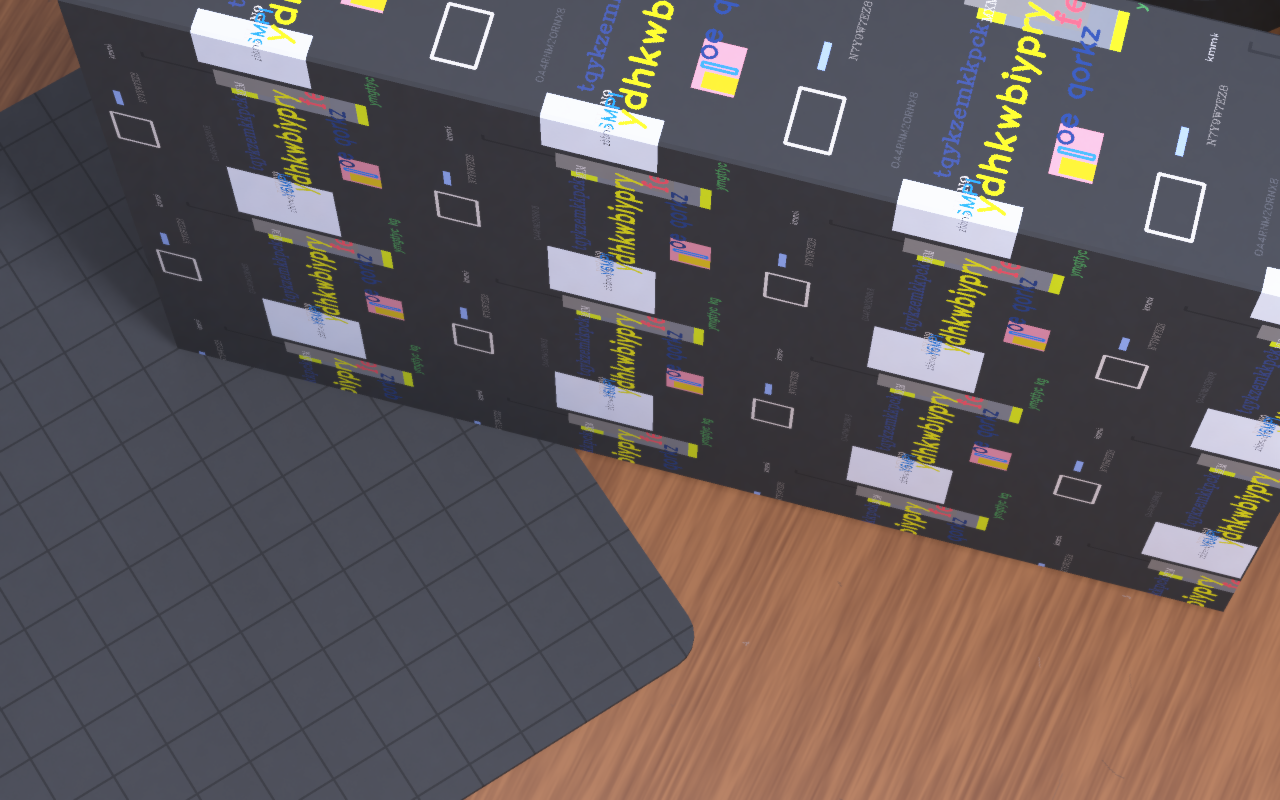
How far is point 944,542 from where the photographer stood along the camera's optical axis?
0.854 meters

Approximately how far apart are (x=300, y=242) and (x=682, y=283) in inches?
3.96

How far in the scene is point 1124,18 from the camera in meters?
0.687

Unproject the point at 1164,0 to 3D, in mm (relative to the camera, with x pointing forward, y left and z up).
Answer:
(880, -144, 110)

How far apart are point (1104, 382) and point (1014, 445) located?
2.09 inches

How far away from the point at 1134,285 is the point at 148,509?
0.300m

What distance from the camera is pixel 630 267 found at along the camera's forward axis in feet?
2.424

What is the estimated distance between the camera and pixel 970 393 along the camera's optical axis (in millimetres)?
754

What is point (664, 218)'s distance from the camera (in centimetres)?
70.9

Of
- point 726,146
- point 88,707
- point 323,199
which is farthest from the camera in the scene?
point 88,707

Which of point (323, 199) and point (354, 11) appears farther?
point (323, 199)

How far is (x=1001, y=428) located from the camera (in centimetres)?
76.9

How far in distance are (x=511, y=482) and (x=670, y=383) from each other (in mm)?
77

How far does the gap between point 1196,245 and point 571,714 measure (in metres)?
0.242

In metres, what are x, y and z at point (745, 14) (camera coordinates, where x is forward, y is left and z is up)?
(0.687, -0.023, 0.083)

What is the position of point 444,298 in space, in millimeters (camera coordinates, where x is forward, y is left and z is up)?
(787, 48, 25)

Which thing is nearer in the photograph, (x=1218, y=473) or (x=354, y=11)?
(x=354, y=11)

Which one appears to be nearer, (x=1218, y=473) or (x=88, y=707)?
(x=1218, y=473)

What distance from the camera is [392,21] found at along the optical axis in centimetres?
68.6

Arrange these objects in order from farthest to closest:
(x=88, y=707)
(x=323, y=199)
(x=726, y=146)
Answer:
(x=88, y=707) > (x=323, y=199) > (x=726, y=146)

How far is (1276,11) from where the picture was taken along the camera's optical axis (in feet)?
2.935

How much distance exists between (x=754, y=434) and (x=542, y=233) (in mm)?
107

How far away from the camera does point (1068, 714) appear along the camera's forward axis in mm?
837
